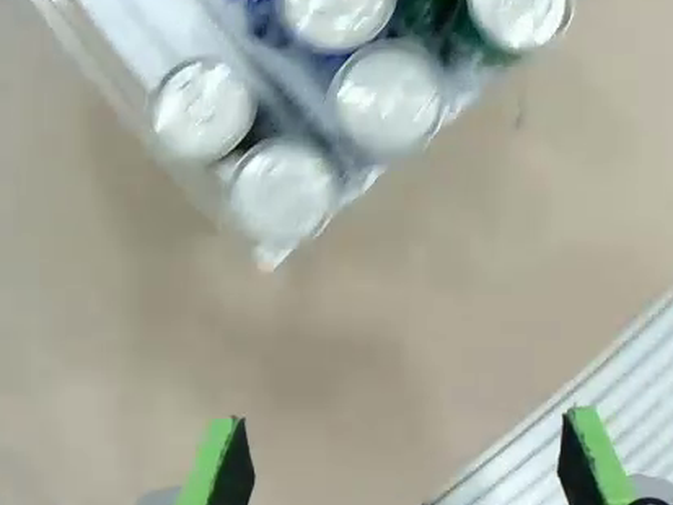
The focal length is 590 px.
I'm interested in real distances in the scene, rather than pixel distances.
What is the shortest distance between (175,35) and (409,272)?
0.24 meters

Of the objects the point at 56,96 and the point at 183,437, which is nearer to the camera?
the point at 56,96

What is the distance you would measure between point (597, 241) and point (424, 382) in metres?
0.17

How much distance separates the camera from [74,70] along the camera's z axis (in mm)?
389

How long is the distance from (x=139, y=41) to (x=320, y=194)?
0.681 feet

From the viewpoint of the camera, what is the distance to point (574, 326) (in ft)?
1.36

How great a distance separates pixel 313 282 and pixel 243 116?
165 millimetres

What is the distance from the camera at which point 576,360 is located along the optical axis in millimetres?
420

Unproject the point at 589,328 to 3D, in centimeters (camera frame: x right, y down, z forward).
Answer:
(19.1, 5.9, 41.6)

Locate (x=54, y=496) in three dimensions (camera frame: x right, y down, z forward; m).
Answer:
(-0.247, 0.207, 0.436)

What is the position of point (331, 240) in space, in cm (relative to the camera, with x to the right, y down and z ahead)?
(-0.4, -0.8, 40.6)

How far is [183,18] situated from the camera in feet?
1.25

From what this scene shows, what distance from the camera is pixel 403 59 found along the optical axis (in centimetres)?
25.1

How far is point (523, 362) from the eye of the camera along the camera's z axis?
420 millimetres

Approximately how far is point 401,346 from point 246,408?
124 mm

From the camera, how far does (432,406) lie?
424 mm

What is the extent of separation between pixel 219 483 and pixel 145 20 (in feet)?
1.16

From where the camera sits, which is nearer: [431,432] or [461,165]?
[461,165]

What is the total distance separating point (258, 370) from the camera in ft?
1.38

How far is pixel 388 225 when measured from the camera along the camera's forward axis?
40.5 centimetres
